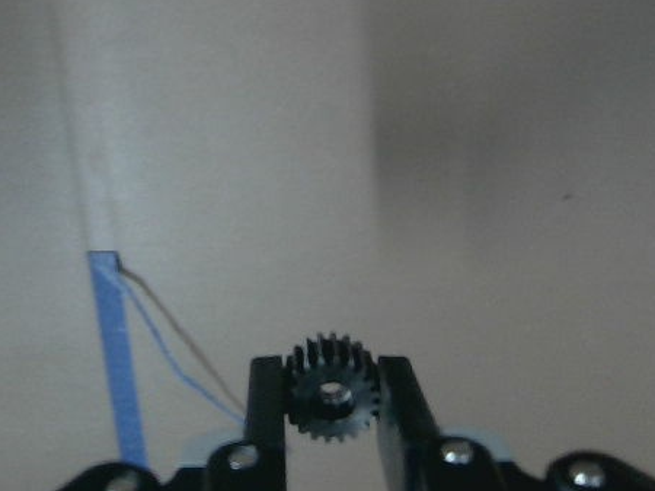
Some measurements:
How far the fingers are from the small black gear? 0.6 cm
